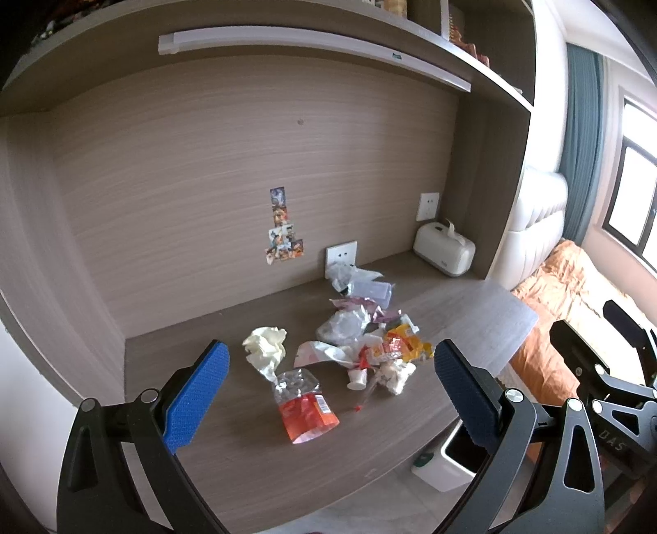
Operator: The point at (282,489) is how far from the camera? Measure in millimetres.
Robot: 240 mm
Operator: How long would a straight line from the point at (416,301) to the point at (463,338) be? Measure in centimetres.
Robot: 14.2 cm
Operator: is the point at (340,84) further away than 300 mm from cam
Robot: yes
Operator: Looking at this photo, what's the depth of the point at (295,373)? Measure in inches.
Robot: 13.9 in
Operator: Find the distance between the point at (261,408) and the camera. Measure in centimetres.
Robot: 34.1 cm
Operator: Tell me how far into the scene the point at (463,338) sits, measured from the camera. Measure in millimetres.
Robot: 463 mm
